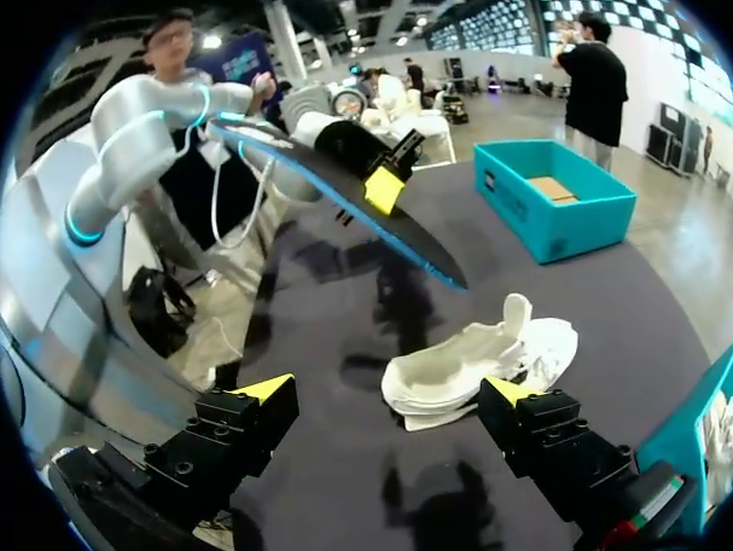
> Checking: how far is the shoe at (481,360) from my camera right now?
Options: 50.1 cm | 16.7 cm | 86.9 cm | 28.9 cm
28.9 cm
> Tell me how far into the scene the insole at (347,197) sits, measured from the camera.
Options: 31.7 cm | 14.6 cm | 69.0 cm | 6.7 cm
14.6 cm
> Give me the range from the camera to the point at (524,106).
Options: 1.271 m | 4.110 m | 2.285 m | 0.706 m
4.110 m
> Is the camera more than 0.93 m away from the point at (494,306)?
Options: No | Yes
No
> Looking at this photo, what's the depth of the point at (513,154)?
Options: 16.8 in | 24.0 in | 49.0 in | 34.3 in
24.0 in
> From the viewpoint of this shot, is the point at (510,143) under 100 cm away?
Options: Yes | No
Yes
